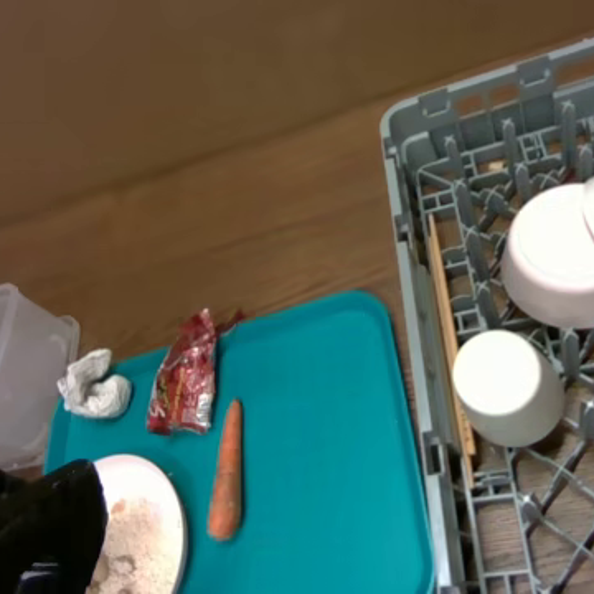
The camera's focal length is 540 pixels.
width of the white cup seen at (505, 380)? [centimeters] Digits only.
6.1

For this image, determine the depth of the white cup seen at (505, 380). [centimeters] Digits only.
33.9

